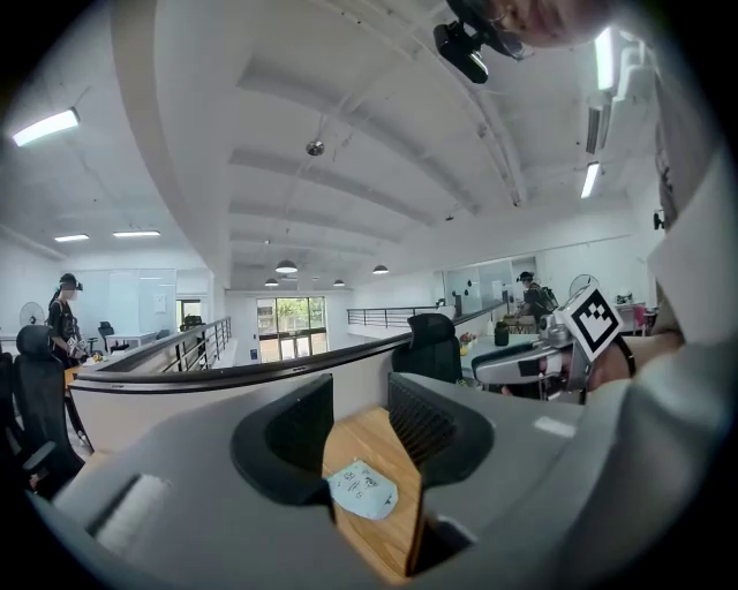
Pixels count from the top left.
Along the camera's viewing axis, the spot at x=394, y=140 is 214.8 centimetres out.
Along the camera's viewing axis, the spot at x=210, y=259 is 266.2 centimetres out.
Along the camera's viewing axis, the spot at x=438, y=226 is 529.7 centimetres out.
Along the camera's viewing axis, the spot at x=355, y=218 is 486.3 centimetres out.
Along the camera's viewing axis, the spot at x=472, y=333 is 156.4 centimetres out.
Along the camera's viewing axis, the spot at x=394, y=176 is 317.6 centimetres out.
